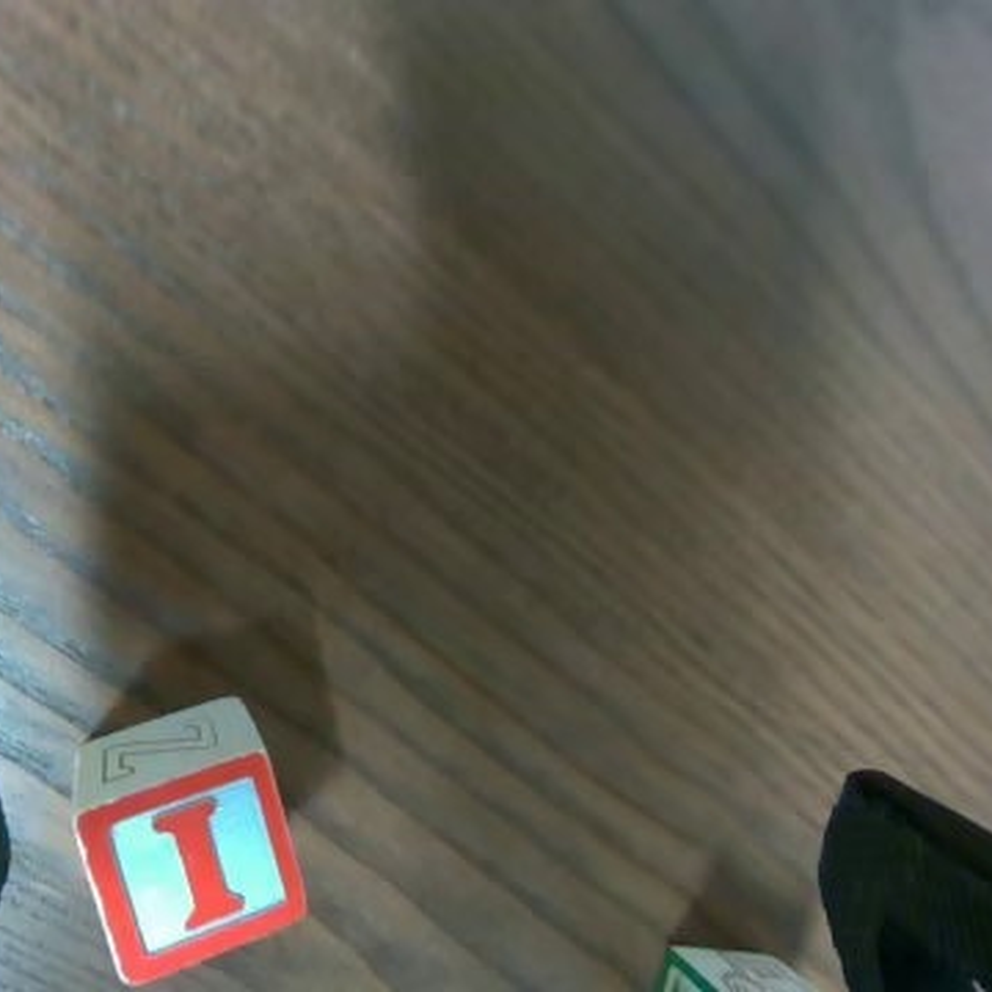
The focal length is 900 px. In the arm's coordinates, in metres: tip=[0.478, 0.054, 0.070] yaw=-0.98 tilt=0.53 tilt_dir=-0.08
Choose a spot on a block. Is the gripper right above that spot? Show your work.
Block: at (183, 828)
Spot straight below the gripper: (257, 653)
Error right in the image ≈ -0.017 m
Error up in the image ≈ -0.020 m
Image right, in the arm's axes = (cos(yaw), sin(yaw)) = (cos(-0.98), sin(-0.98)) = (0.557, -0.830)
Image up, in the arm's axes = (-sin(yaw), cos(yaw)) = (0.830, 0.557)
Move = error right * image right + error up * image up = -0.017 * (0.557, -0.830) + (-0.020) * (0.830, 0.557) = (-0.026, 0.003) m
Target = tip + move = (0.478, 0.054) + (-0.026, 0.003) = (0.452, 0.057) m
Length of the move = sqrt((-0.026)^2 + 0.003^2) = 0.026 m
Lined up (within 0.02 m)? 0.026 >= 0.02, so no
